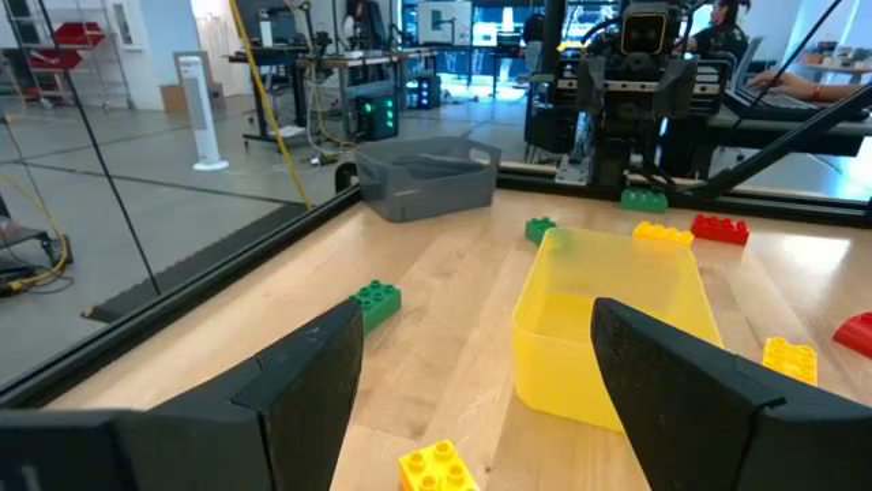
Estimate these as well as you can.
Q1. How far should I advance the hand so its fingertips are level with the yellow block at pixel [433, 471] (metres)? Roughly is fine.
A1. About 0.08 m.

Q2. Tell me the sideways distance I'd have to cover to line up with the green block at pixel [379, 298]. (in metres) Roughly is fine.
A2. Left by 0.06 m.

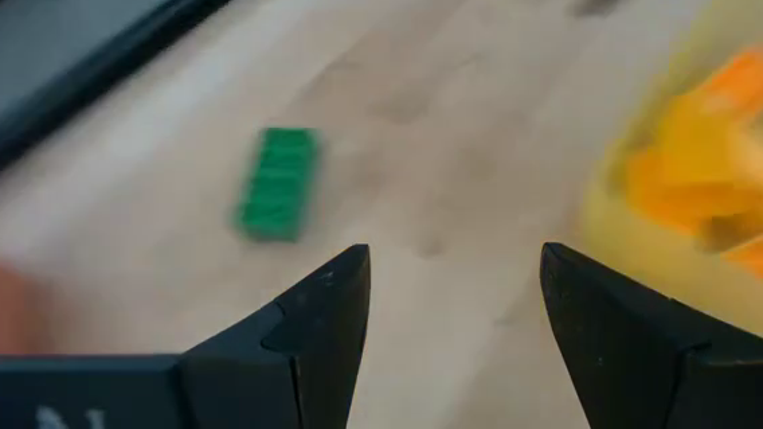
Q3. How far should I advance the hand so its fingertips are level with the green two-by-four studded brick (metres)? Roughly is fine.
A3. About 0.12 m.

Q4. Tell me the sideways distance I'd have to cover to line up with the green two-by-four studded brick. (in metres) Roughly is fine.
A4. Left by 0.09 m.

